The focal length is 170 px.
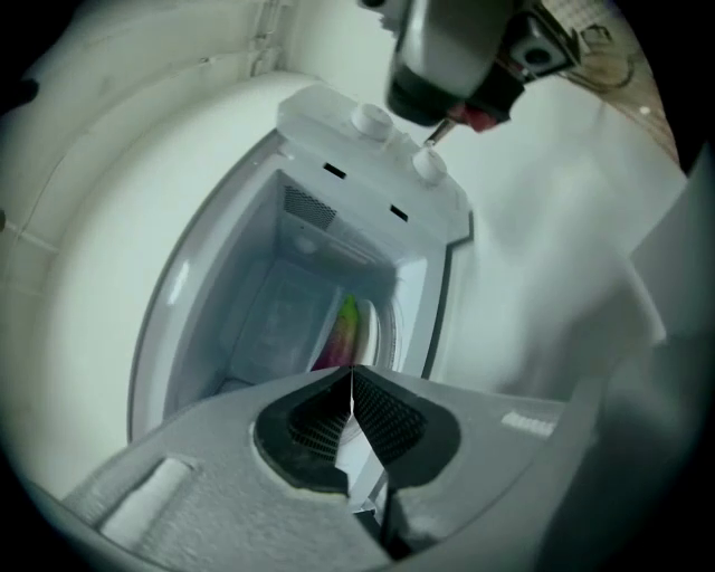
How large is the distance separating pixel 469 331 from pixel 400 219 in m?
0.142

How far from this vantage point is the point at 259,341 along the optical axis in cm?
30.2

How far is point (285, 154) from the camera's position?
12.6 centimetres

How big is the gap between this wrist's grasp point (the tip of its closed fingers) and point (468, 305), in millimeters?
134

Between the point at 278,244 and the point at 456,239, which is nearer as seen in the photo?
the point at 456,239

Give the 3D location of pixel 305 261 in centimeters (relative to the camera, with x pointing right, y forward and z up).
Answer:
(-9.3, 29.8, 3.6)

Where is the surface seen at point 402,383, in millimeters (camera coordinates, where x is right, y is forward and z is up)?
(25, 81, -55)

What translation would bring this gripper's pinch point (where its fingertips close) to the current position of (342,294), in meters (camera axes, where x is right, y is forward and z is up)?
(-0.039, 0.261, 0.025)

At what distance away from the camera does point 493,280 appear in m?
0.151

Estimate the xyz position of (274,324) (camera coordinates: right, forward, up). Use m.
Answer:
(-0.164, 0.312, -0.086)

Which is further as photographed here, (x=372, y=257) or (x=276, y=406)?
(x=372, y=257)

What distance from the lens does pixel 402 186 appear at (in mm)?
157

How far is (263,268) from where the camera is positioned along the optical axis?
0.280m

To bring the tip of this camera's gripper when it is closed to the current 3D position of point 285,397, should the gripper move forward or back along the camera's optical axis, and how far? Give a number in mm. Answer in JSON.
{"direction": "back", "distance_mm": 46}

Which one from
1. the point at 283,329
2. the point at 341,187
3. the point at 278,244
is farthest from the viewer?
the point at 283,329

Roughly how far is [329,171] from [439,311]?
20.4 cm

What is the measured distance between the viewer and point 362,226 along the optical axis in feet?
0.556

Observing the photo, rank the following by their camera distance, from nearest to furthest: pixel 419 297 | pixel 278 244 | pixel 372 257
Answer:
pixel 419 297, pixel 372 257, pixel 278 244

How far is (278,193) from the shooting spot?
15.3cm

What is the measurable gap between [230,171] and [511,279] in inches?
10.64

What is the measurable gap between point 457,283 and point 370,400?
0.173m

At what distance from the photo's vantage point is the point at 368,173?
5.97 inches

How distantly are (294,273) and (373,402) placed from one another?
0.960ft

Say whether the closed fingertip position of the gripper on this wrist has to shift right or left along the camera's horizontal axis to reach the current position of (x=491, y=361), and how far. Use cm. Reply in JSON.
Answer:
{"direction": "right", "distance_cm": 11.5}

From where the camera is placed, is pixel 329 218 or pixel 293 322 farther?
pixel 293 322

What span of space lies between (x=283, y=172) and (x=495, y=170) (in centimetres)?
29.3

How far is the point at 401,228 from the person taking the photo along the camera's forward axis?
177 millimetres
